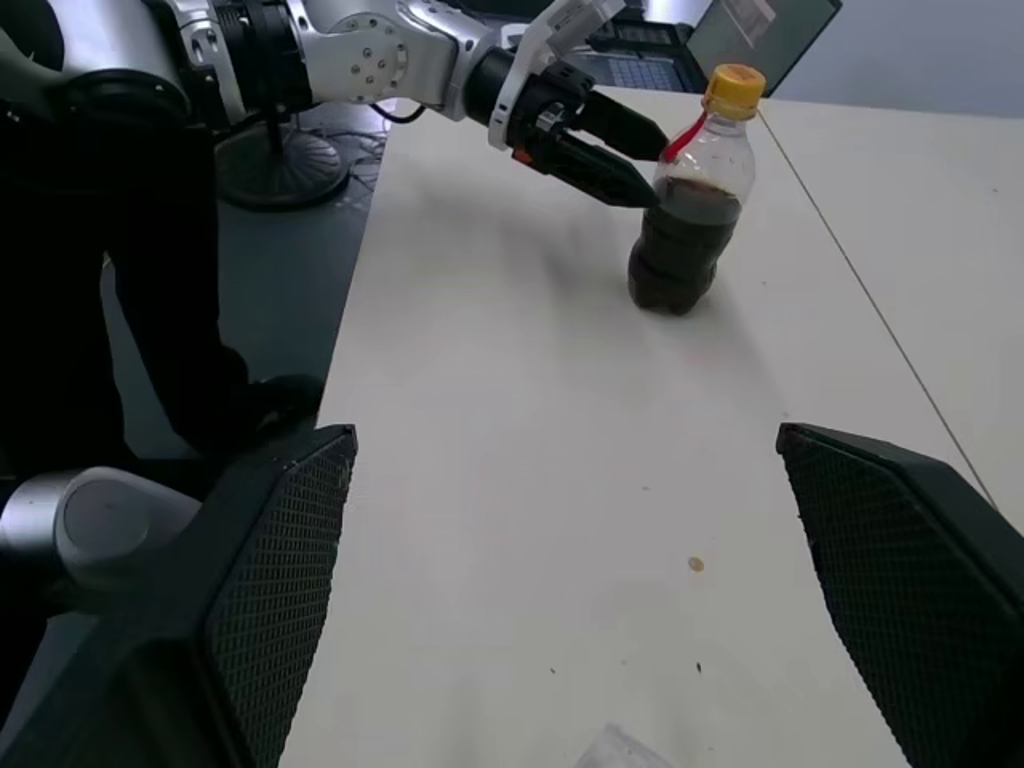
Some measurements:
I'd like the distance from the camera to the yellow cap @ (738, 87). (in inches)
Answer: It's about 13.1 inches away.
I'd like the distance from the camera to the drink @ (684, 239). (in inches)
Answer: It's about 14.9 inches away.
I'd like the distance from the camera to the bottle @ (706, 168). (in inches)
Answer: It's about 14.0 inches away.
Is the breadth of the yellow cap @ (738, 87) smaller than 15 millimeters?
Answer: No.
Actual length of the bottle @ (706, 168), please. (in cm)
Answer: My estimate is 15.0 centimeters.
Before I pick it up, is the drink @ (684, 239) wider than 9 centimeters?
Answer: No.
